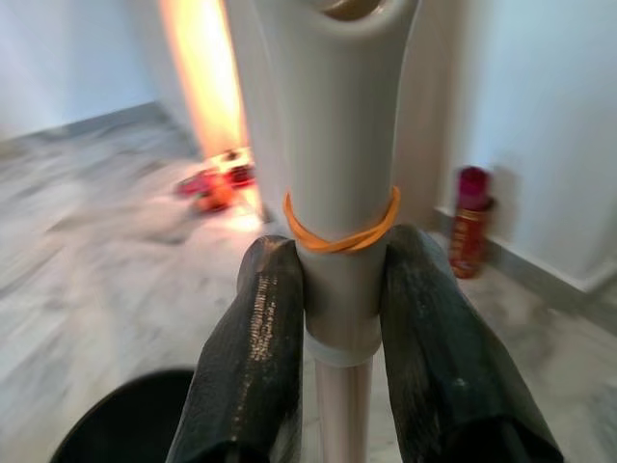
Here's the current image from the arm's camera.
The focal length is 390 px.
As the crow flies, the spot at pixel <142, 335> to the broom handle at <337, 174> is 112.4 centimetres.
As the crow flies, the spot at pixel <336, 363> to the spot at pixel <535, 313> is 106.2 centimetres.
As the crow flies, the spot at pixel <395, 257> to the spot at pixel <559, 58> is 95.5 centimetres.
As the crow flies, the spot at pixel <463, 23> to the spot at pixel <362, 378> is 102.9 centimetres.
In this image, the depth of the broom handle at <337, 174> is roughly 6.8 centimetres.
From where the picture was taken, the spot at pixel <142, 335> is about 105.3 centimetres away.
